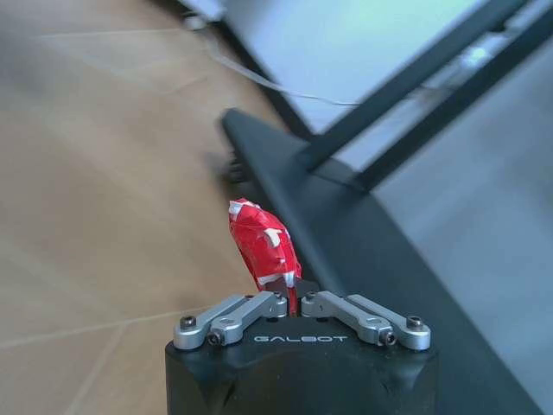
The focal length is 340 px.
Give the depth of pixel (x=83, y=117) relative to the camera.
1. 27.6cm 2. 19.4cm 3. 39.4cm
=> 3
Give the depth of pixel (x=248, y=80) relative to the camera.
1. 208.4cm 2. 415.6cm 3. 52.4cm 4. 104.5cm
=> 4
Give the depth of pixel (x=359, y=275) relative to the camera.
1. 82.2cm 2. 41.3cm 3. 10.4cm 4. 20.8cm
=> 2
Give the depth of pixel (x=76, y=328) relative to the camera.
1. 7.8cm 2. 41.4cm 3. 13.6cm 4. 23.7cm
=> 4
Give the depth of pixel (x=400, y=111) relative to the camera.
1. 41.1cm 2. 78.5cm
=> 2
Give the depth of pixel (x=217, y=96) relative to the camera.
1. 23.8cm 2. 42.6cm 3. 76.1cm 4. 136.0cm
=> 3
